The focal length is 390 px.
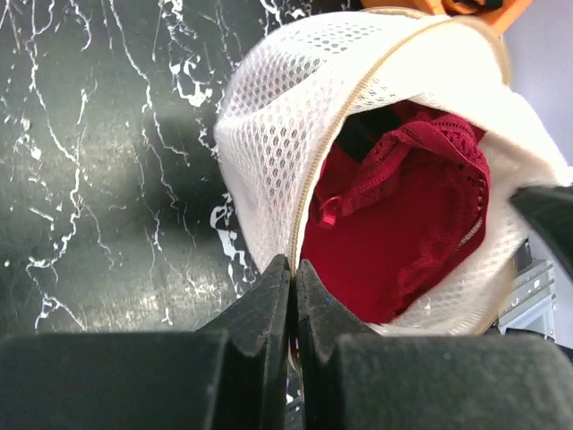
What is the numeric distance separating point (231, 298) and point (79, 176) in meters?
0.17

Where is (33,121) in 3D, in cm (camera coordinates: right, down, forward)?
(-18.5, -6.9, 28.7)

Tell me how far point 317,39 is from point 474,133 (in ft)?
0.27

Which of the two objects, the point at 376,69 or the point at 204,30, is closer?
the point at 376,69

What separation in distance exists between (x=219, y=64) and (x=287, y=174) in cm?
26.9

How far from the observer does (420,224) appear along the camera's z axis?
192mm

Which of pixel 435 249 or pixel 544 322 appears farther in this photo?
pixel 544 322

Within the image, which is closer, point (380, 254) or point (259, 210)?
point (259, 210)

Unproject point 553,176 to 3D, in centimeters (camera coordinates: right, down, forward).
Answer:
(12.3, -1.8, 17.3)

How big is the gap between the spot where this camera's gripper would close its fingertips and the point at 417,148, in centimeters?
8.3

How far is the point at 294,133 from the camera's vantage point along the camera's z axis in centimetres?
13.4

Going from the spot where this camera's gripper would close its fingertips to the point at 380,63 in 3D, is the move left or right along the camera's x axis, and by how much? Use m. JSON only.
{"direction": "right", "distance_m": 0.032}

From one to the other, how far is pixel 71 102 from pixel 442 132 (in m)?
0.27

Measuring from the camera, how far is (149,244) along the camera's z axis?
1.079 feet

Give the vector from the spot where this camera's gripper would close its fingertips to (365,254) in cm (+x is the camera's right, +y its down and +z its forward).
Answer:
(3.8, 0.1, 4.7)

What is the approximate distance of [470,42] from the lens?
0.553 feet

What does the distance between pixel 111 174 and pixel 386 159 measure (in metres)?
0.23

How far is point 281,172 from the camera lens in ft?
0.45

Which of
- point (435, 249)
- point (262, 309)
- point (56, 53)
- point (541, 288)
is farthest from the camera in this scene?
point (541, 288)

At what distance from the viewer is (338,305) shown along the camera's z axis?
9.5cm

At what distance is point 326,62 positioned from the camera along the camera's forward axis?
144 mm

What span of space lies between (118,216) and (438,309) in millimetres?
250

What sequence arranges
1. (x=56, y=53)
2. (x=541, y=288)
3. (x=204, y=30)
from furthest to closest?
1. (x=541, y=288)
2. (x=204, y=30)
3. (x=56, y=53)

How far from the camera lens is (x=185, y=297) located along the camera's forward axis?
1.132ft

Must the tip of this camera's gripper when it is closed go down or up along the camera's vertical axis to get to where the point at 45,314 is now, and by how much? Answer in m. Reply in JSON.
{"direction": "down", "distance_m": 0.055}

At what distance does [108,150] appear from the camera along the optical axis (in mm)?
313

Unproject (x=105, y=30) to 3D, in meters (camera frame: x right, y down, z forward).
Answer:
(-0.145, -0.147, 0.312)
